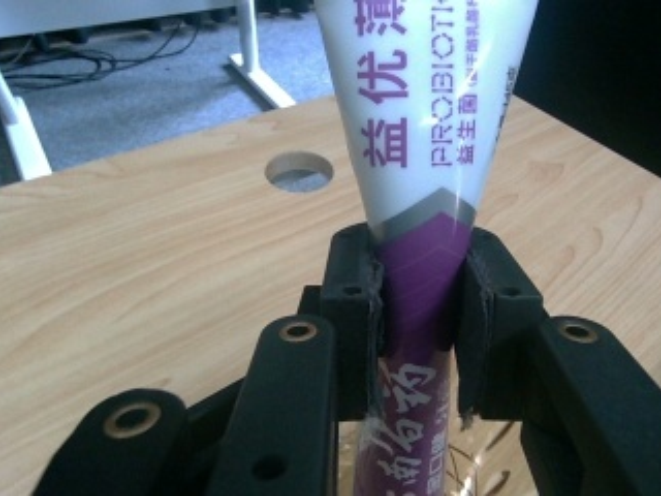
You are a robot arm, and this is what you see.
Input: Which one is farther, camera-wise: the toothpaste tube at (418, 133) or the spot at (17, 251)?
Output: The spot at (17, 251)
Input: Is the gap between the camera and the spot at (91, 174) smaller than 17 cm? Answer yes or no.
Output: No
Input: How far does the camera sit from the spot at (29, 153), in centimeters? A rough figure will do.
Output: 124 cm
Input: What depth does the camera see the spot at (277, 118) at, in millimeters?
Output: 383 mm
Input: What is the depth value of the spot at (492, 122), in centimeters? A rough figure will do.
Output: 8 cm
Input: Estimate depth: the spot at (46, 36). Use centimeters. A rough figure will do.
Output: 160 cm
